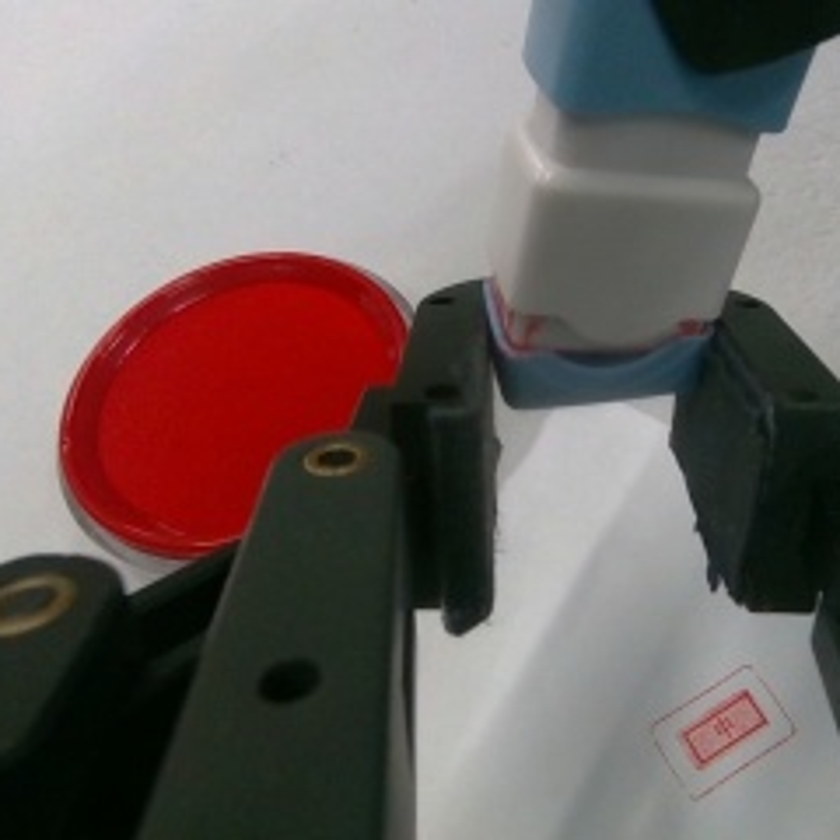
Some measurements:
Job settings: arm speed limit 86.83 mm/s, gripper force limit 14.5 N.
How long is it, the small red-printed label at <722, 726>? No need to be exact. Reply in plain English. At full length, the small red-printed label at <722, 726> measures close to 2 centimetres.
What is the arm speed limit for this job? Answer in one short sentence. The arm speed limit is 86.83 mm/s.
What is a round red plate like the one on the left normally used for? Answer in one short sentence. It is normally used for serving or holding food.
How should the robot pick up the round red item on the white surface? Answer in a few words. Grip the rim gently, keep it level.
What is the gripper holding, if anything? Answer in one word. Stamp
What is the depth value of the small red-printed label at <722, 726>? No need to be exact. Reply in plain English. Along the camera's viewing axis, the small red-printed label at <722, 726> is 13 centimetres out.
